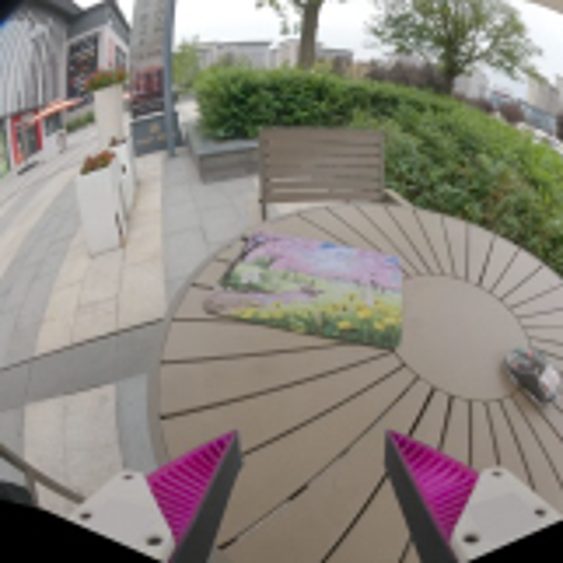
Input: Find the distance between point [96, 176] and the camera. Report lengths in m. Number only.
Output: 1.80
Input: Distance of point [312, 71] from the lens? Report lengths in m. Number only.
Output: 3.06
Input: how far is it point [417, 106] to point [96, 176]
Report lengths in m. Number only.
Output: 3.79
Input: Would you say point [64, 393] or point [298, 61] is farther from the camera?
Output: point [298, 61]
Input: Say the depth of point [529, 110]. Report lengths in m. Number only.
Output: 3.17
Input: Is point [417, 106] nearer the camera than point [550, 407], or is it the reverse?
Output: point [550, 407]
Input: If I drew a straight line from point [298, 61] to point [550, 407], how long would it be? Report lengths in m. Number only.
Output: 5.43
